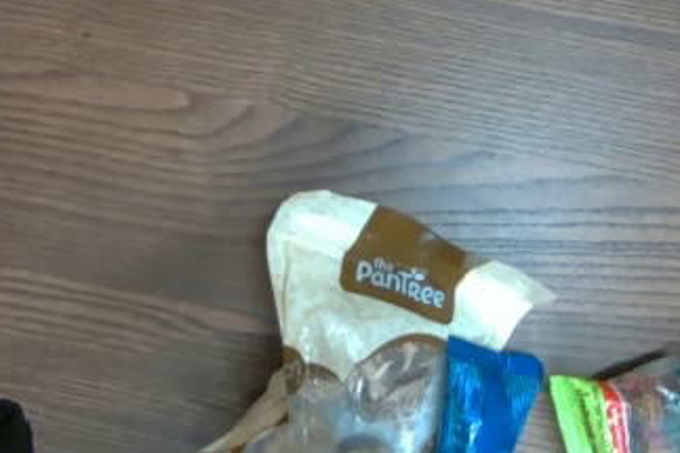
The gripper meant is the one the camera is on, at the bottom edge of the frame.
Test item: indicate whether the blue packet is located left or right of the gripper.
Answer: right
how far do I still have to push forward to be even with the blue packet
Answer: roughly 8.9 inches
